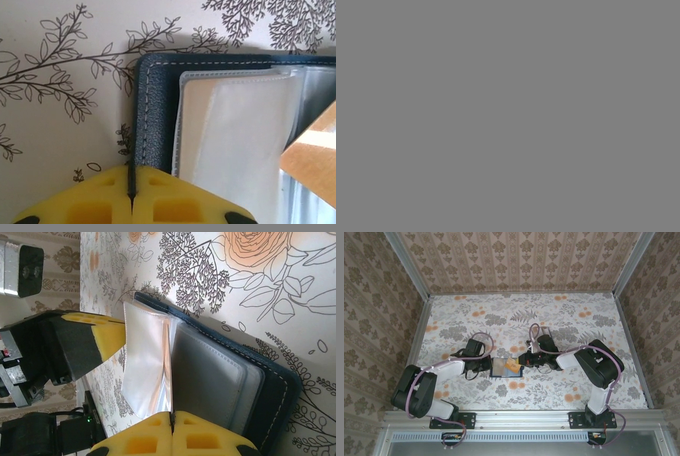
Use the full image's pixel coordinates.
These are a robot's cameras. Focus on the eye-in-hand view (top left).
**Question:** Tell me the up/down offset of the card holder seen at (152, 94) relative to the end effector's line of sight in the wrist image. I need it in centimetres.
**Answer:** Up: 2.3 cm

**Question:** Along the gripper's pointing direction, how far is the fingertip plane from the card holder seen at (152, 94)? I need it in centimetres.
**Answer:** 1.4 cm

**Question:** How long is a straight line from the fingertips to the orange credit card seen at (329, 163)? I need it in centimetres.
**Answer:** 8.5 cm

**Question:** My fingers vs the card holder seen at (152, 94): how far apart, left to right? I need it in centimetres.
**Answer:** Right: 0.7 cm

